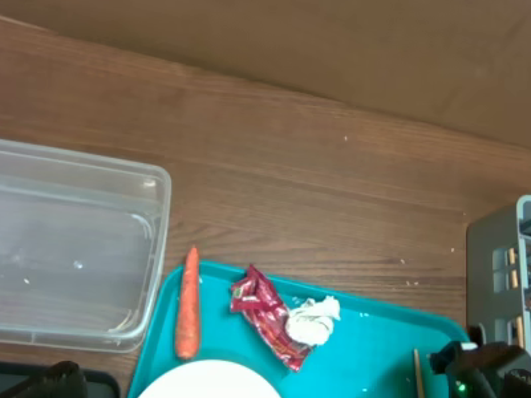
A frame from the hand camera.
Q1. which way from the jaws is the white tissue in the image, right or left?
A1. Right.

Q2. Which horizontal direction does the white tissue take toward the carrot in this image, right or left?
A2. Left.

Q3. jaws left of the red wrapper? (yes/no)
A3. No.

